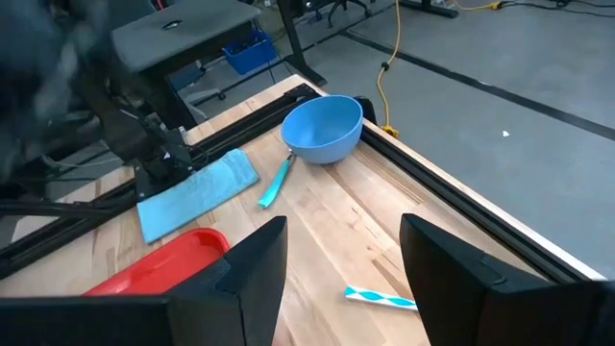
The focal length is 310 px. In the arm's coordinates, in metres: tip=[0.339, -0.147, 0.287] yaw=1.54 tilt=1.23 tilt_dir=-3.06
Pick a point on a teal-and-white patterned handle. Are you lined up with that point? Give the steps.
Teal-and-white patterned handle: at (361, 294)
Spot straight below the gripper: below the picture
Gap right in the picture ~ -0.034 m
Gap up in the picture ~ 0.122 m
Picture right, in the arm's axes = (cos(yaw), sin(yaw)) = (cos(1.54), sin(1.54)) = (0.031, 1.000)
Picture up, in the arm's axes = (-sin(yaw), cos(yaw)) = (-1.000, 0.031)
Move = gap right * picture right + gap up * picture up = -0.034 * (0.031, 1.000) + 0.122 * (-1.000, 0.031) = (-0.123, -0.030) m
Target = tip + move = (0.339, -0.147) + (-0.123, -0.030) = (0.216, -0.177) m
Distance to move = sqrt((-0.123)**2 + (-0.030)**2) = 0.127 m
Lined up (within 0.02 m)? 0.127 >= 0.02, so no
